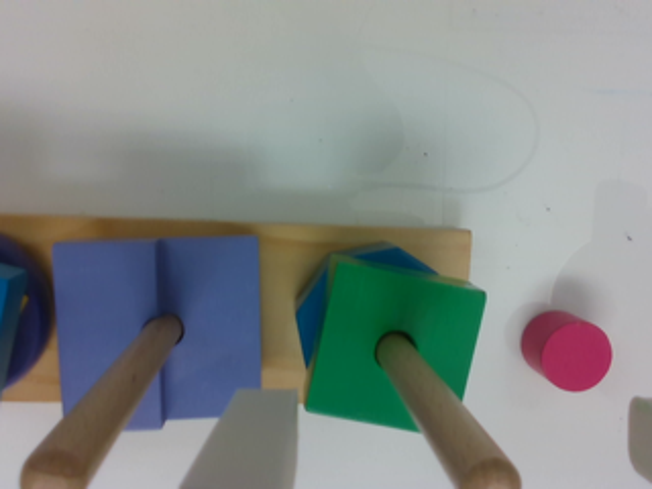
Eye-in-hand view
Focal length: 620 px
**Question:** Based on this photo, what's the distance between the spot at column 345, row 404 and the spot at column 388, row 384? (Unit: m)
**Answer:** About 0.02 metres.

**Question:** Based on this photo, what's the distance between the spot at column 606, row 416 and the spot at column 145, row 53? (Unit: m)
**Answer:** About 0.29 metres.

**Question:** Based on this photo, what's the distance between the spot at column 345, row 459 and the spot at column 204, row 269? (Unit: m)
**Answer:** About 0.13 metres.

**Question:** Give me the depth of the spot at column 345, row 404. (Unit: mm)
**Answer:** Roughly 230 millimetres from the viewpoint.

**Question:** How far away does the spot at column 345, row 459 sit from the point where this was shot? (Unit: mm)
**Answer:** It's 318 millimetres away.

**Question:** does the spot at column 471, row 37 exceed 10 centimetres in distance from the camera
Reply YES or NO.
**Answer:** YES

